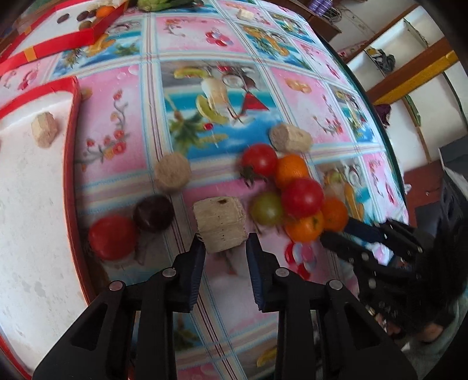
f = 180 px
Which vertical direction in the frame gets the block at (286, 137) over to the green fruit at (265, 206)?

down

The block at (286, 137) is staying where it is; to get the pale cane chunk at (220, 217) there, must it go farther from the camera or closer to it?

farther

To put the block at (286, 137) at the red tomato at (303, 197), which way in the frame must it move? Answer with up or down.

down

